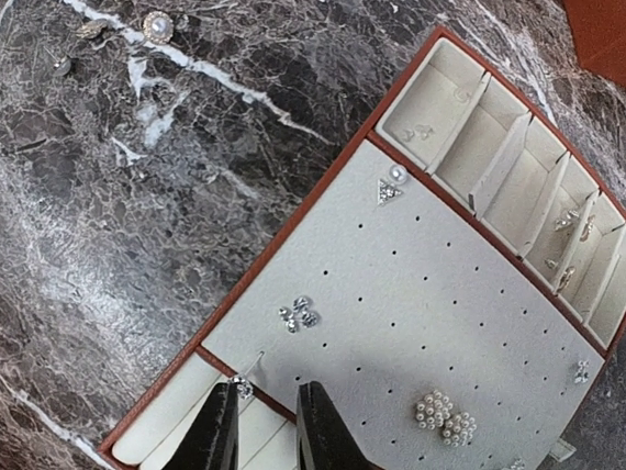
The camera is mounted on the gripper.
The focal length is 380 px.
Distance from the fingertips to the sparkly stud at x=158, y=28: 5.7 in.
